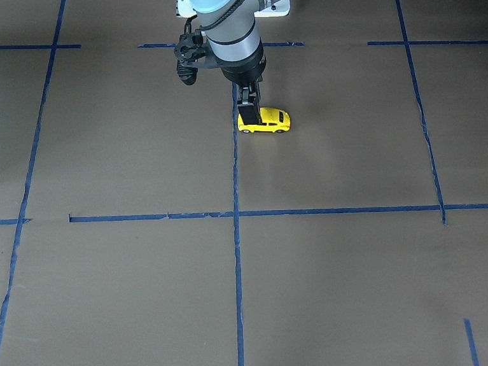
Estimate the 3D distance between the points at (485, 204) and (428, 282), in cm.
20.3
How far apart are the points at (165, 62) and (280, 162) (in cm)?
34.4
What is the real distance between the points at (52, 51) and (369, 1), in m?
0.741
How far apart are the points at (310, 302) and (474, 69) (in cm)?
64.7
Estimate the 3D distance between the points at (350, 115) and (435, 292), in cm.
38.4
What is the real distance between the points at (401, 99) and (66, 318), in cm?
78.2
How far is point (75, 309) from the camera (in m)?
0.754
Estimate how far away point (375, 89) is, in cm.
96.3
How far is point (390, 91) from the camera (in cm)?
96.3
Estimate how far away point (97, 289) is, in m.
0.768
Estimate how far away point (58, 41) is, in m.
0.974
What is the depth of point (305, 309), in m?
0.770
